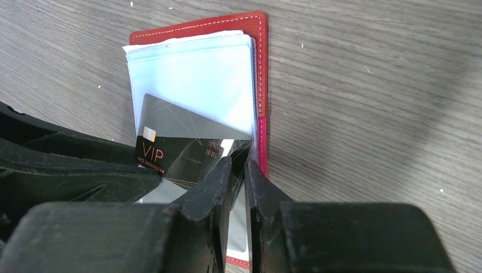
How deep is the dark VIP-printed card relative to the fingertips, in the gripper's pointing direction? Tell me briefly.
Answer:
It's 2 centimetres.
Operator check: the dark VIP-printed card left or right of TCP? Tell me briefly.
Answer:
Left, judging by the image.
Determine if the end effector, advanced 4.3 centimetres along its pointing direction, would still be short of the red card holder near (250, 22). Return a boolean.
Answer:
True
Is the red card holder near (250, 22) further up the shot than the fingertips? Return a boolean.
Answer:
True.
